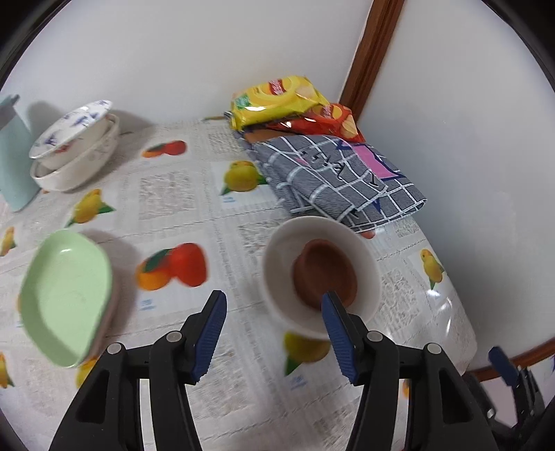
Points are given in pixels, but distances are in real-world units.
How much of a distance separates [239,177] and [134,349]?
0.277m

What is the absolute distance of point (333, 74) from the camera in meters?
0.430

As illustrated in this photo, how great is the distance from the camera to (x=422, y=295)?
24.9 centimetres

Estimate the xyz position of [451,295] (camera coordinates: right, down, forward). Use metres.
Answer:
(0.299, 0.090, 0.258)

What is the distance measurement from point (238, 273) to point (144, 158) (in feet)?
0.876

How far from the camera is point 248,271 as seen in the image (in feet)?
0.758

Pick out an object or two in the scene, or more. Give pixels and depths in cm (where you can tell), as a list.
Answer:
- folded checked cloth (340, 177): 31.1 cm
- pale blue container (14, 156)
- green dish (66, 295)
- white bowl (288, 312): 17.0 cm

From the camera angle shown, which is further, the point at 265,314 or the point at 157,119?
the point at 157,119

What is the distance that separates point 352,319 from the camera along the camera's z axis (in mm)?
88

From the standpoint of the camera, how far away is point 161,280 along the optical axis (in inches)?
8.02

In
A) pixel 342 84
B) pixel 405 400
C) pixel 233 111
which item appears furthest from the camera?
pixel 342 84

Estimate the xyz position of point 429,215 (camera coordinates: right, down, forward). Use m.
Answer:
(0.376, -0.064, 0.415)

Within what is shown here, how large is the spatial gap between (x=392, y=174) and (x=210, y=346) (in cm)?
40.0

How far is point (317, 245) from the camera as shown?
0.202 m

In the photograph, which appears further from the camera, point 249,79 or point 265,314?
point 249,79

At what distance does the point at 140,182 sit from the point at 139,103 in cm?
22.4

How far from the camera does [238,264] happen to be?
23.3cm

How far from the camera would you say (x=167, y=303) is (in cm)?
19.4
